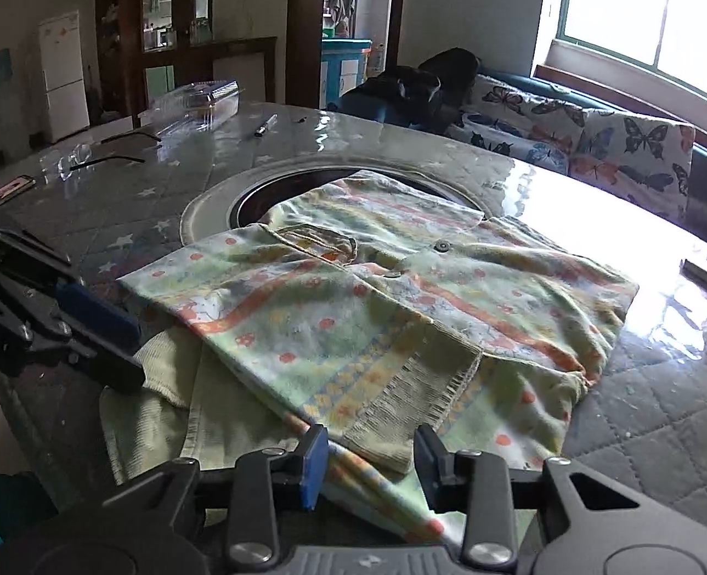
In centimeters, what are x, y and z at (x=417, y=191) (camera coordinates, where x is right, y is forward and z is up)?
(7.3, 45.7, 11.2)

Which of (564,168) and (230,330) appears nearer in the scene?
(230,330)

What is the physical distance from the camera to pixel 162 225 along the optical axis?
0.373 metres

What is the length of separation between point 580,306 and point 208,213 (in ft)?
1.182

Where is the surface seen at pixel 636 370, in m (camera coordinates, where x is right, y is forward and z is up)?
(0.207, 0.242, -0.055)

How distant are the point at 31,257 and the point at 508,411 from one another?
27.5cm

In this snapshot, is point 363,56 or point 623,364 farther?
point 363,56

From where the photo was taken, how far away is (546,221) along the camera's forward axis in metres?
0.425

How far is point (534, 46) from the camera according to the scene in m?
1.694

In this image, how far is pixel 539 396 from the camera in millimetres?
204

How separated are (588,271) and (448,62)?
1.847 metres

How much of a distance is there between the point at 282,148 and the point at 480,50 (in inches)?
72.57

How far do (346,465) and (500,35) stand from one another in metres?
2.263

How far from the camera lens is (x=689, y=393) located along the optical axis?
22.4 centimetres

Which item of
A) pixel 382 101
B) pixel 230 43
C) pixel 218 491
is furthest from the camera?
pixel 230 43

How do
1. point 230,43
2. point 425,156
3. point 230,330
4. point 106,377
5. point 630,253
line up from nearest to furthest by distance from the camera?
point 106,377
point 230,330
point 630,253
point 425,156
point 230,43

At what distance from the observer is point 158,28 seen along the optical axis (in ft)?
11.983

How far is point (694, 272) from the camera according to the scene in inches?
14.81

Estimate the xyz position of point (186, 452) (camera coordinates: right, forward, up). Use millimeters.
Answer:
(-82, 175, -78)

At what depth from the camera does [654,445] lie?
189 millimetres

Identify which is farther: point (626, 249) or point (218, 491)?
point (626, 249)

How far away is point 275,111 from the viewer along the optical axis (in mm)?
764

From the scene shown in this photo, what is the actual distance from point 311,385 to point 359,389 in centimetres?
2.6
